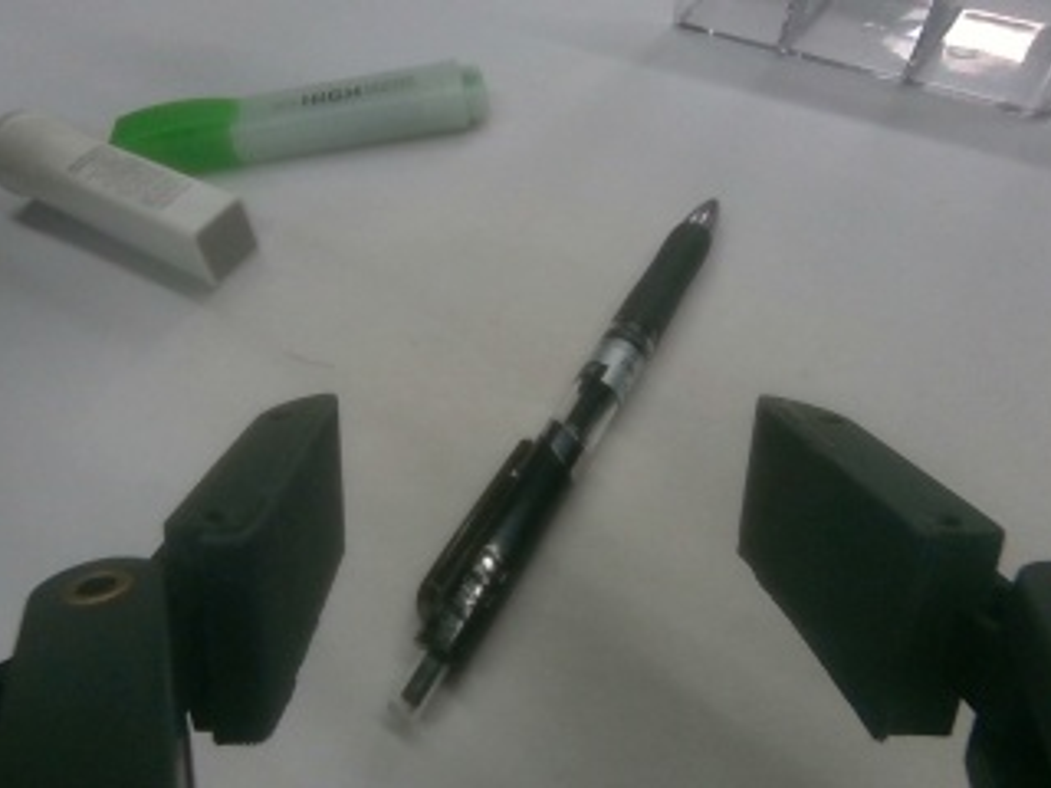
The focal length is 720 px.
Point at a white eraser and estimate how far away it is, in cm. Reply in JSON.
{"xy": [159, 208], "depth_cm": 18.9}
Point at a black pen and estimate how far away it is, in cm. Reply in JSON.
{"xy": [471, 576], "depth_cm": 13.5}
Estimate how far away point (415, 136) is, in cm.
23.2
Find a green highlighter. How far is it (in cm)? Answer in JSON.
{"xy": [201, 136], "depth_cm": 22.6}
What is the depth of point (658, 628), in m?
0.13
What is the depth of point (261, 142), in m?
0.23
